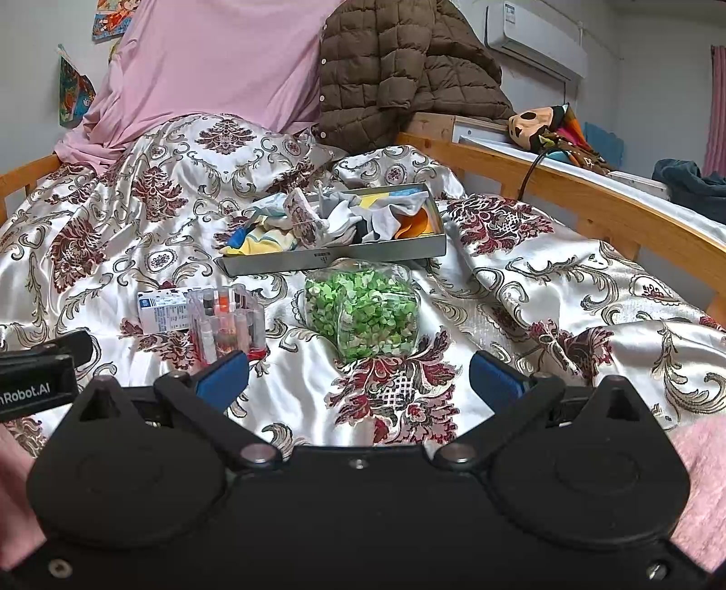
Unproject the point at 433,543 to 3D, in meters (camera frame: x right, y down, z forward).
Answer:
(0.009, 0.036, 0.038)

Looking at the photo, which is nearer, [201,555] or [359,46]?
[201,555]

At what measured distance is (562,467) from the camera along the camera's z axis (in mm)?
49

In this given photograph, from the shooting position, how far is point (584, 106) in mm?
2063

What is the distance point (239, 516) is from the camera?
4.2 cm

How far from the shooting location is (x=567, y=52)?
1.80 m

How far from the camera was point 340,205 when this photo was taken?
0.56 metres

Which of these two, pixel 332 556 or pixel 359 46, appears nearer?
pixel 332 556

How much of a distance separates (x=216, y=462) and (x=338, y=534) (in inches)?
1.05

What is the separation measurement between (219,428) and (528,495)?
0.06 metres

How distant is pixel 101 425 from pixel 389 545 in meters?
0.07

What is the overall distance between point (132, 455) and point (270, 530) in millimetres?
32

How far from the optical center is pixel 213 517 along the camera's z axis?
4.0 cm

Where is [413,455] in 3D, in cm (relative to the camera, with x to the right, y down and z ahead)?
(0.8, 3.1, 5.9)

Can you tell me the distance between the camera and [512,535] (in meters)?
0.04

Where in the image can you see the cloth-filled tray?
[335, 260]

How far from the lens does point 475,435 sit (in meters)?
0.06
